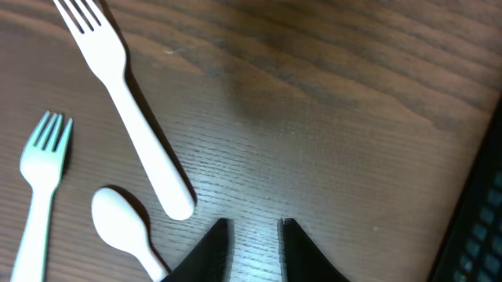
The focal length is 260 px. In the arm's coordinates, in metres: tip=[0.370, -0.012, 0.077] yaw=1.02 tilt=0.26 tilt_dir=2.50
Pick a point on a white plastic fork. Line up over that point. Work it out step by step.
White plastic fork: at (42, 157)
Spot straight below the gripper: (248, 165)
Error right in the picture ≈ -0.142 m
Error up in the picture ≈ 0.007 m
Picture right, in the arm's axes = (cos(yaw), sin(yaw)) = (cos(1.02), sin(1.02)) = (0.523, 0.852)
Picture up, in the arm's axes = (-sin(yaw), cos(yaw)) = (-0.852, 0.523)
Move = error right × picture right + error up × picture up = -0.142 × (0.523, 0.852) + 0.007 × (-0.852, 0.523) = (-0.080, -0.117) m
Goal = tip + move = (0.370, -0.012) + (-0.080, -0.117) = (0.290, -0.129) m
Distance to move = √((-0.080)² + (-0.117)²) = 0.142 m
Already lined up (within 0.02 m)? 0.142 ≥ 0.02, so no
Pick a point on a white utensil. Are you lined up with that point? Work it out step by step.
White utensil: at (119, 224)
Spot straight below the gripper: (248, 165)
Error right in the picture ≈ -0.095 m
Error up in the picture ≈ -0.046 m
Picture right, in the arm's axes = (cos(yaw), sin(yaw)) = (cos(1.02), sin(1.02)) = (0.523, 0.852)
Picture up, in the arm's axes = (-sin(yaw), cos(yaw)) = (-0.852, 0.523)
Move = error right × picture right + error up × picture up = -0.095 × (0.523, 0.852) + (-0.046) × (-0.852, 0.523) = (-0.010, -0.105) m
Goal = tip + move = (0.370, -0.012) + (-0.010, -0.105) = (0.360, -0.117) m
Distance to move = √((-0.010)² + (-0.105)²) = 0.105 m
Lined up (within 0.02 m)? 0.105 ≥ 0.02, so no
